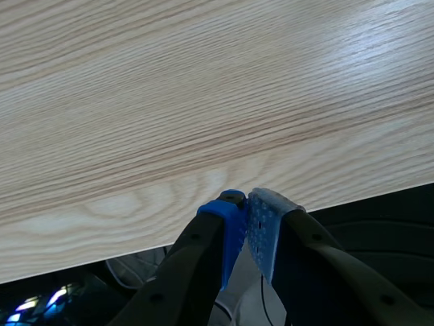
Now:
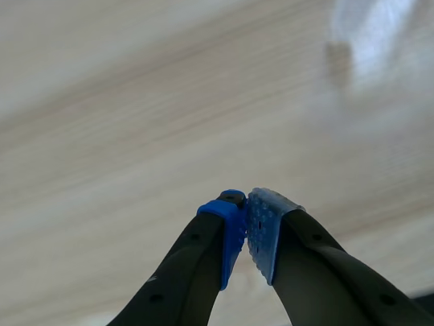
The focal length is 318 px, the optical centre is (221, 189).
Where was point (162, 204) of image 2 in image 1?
[115, 100]
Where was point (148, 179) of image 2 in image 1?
[101, 74]
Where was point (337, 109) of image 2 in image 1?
[308, 3]
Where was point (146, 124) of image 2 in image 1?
[102, 13]
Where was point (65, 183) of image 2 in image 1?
[11, 76]
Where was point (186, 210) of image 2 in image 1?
[139, 107]
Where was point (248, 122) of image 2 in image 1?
[212, 15]
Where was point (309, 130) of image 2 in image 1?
[276, 25]
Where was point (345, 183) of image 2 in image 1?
[307, 83]
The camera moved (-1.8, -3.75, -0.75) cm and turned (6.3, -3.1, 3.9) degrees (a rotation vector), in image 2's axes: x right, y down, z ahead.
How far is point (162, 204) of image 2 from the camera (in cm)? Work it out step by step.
Match in image 1: (115, 100)
Lens distortion: small
Corrected for the turn = (115, 100) rotated by (-6.3, 3.1, -3.9) degrees = (132, 144)
Shift in y = 144 − 204 = -60 px
Pixels from centre = 144 − 189 = -45 px
Depth = (focal length × move down − pixels from centre × move ahead) ÷ shift = (318 × (-3.75) − (-45) × (-0.75)) ÷ (-60) = (-1192.5 − 33.75) ÷ (-60) = -1226.25 ÷ (-60) = 20.4 cm
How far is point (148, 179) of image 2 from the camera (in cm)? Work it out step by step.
Match in image 1: (101, 74)
Lens distortion: small
Corrected for the turn = (101, 74) rotated by (-6.3, 3.1, -3.9) degrees = (118, 121)
Shift in y = 121 − 179 = -58 px
Pixels from centre = 121 − 189 = -68 px
Depth = (focal length × move down − pixels from centre × move ahead) ÷ shift = (318 × (-3.75) − (-68) × (-0.75)) ÷ (-58) = (-1192.5 − 51) ÷ (-58) = -1243.5 ÷ (-58) = 21.4 cm
